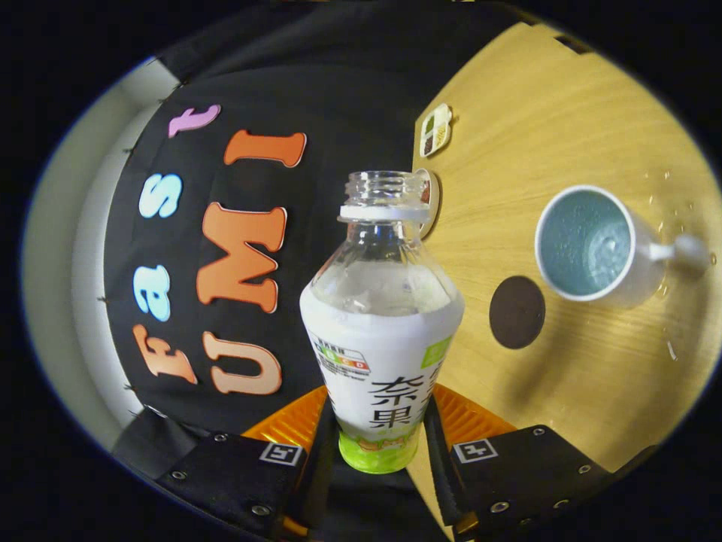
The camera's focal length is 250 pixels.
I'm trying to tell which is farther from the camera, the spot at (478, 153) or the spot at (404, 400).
the spot at (478, 153)
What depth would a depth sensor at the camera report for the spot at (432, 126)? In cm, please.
49.7 cm
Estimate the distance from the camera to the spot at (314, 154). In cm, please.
69.2 cm
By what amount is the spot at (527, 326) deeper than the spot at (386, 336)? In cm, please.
15.2 cm
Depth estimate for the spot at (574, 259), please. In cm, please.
13.2 cm
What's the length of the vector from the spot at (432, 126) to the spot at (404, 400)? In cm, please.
64.7 cm
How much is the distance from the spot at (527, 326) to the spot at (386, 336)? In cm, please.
23.7 cm
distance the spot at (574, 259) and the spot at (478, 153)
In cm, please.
29.8 cm
